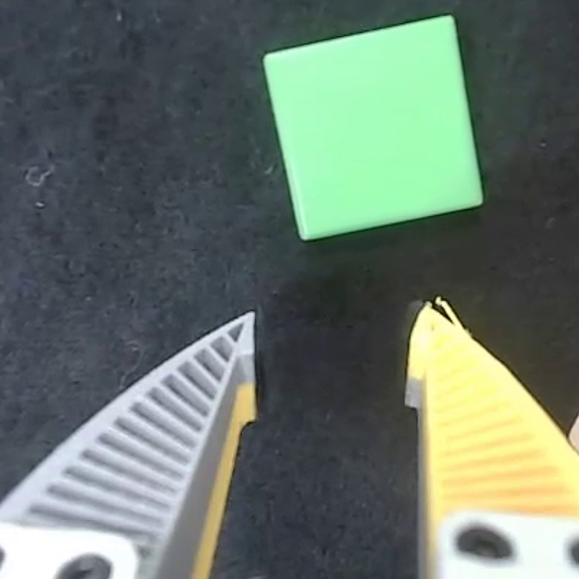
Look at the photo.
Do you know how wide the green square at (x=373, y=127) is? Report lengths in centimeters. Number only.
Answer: 3.5
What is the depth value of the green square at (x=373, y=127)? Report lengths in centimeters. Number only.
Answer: 12.0
